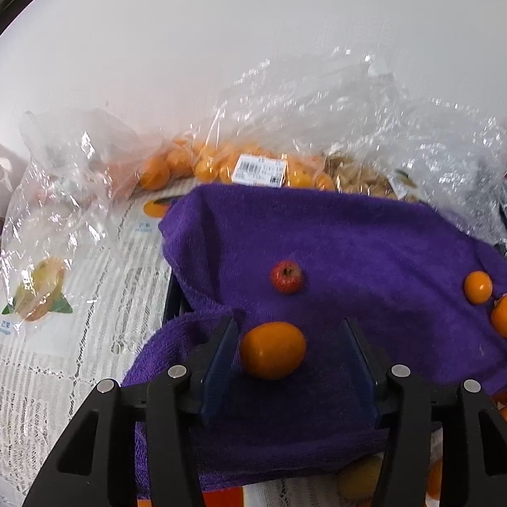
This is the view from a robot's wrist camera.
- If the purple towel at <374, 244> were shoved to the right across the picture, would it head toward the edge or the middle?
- the edge
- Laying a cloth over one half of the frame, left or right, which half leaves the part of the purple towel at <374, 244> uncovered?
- left
